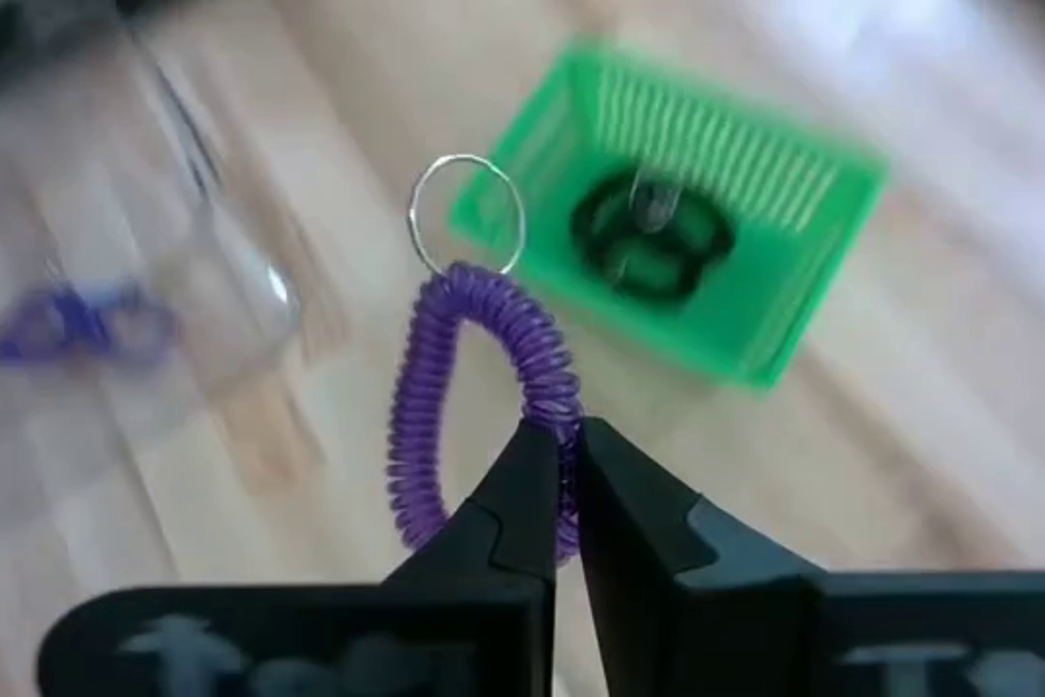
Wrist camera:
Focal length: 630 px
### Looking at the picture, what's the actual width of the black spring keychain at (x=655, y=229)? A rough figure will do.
7 cm

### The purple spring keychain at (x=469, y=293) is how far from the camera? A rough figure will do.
11 cm

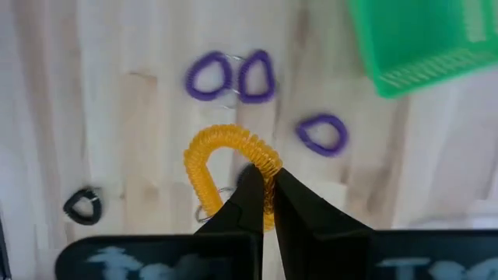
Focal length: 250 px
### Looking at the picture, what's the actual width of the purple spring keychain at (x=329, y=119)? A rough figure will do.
5 cm

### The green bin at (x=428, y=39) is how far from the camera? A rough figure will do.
24 cm

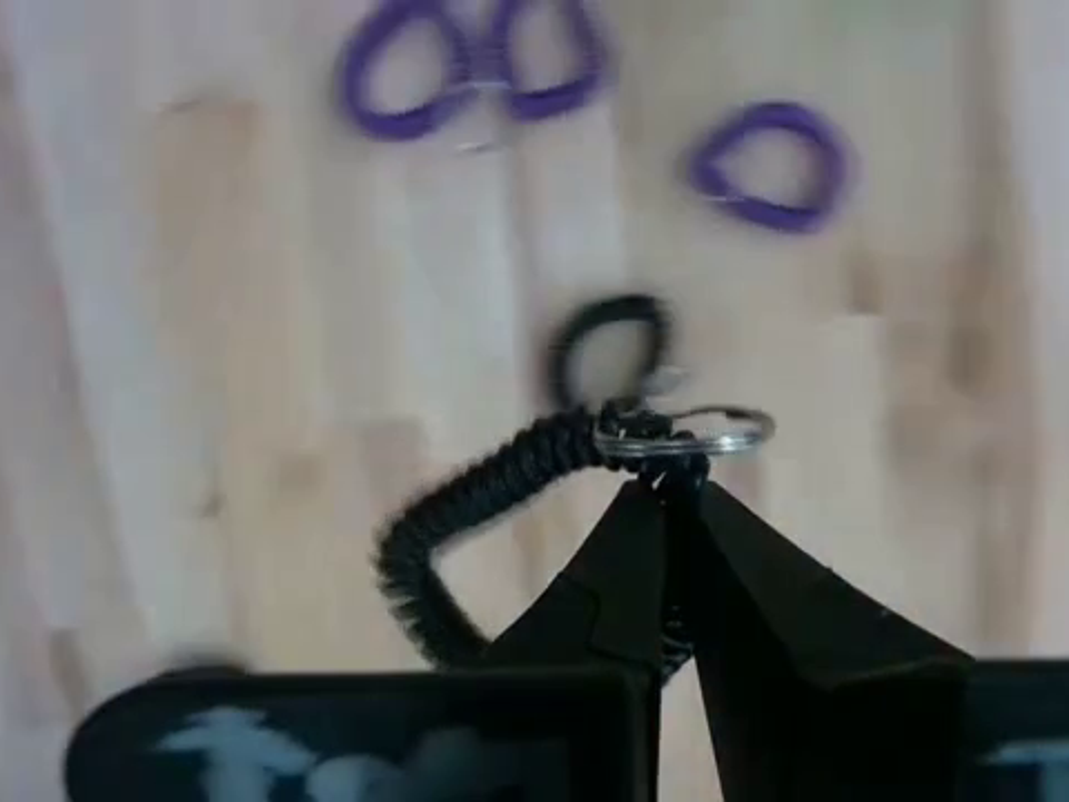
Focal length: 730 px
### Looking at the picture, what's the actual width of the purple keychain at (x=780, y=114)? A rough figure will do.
5 cm

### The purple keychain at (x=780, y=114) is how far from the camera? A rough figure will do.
25 cm

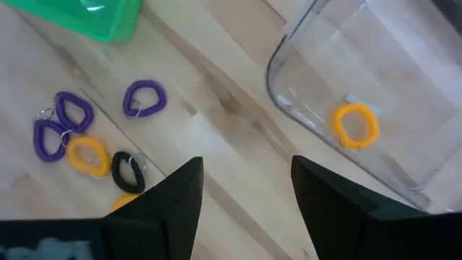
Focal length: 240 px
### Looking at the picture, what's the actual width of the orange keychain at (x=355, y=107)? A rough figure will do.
5 cm

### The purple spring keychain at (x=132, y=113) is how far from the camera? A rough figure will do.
28 cm

